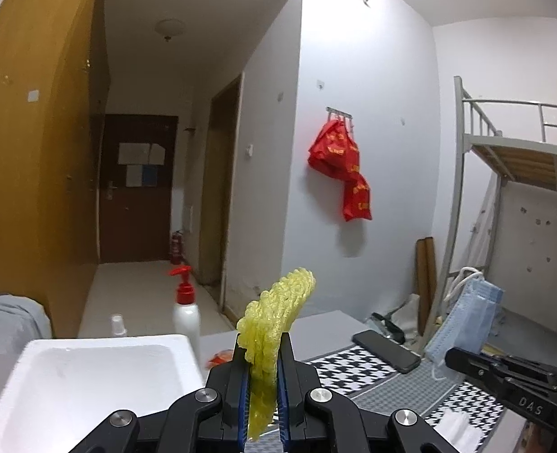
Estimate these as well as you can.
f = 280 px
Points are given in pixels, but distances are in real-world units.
Operator: How far off is the spot at pixel (171,191) from the spot at pixel (258,109)?
Robot: 2.28 m
Operator: Point to the foam box. If it isn't there, say "absent".
Robot: (79,388)
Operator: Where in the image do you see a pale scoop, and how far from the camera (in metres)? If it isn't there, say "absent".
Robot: absent
Operator: is the spot at pixel (153,298) closer than 2 m to the camera
Robot: nope
